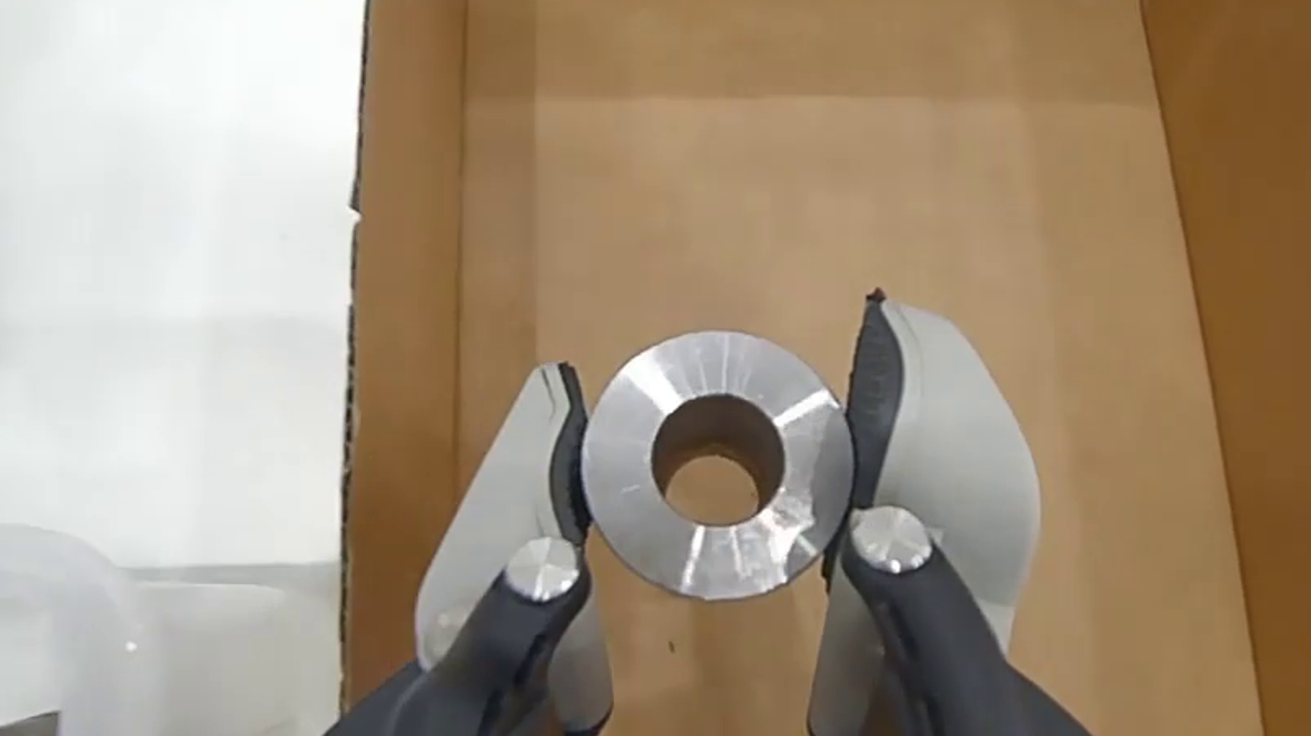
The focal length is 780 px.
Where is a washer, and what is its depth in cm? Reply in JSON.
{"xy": [738, 397], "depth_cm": 11.3}
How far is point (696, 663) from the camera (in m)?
0.18
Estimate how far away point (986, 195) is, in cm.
21.3
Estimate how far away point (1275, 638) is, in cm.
19.0
